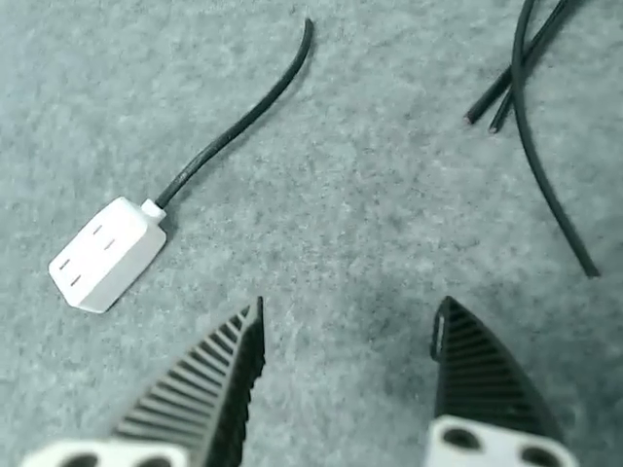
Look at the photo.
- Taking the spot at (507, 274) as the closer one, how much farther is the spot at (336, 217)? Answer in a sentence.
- The camera's distance to the spot at (336, 217) is greater than its distance to the spot at (507, 274) by 0.029 m.
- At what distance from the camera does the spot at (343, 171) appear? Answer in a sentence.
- The camera sees the spot at (343, 171) at a depth of 0.192 m.
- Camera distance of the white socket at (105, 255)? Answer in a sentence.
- Looking through the camera, the white socket at (105, 255) is about 0.196 m away.
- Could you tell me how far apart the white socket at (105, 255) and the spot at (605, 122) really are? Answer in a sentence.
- A straight line from the white socket at (105, 255) to the spot at (605, 122) would be 0.210 m long.
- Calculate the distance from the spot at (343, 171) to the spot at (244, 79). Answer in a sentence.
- As the crow flies, the spot at (343, 171) to the spot at (244, 79) is 0.081 m.
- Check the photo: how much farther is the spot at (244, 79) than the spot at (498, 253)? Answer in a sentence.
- With the spot at (498, 253) set to zero depth, the spot at (244, 79) sits at 0.069 m.
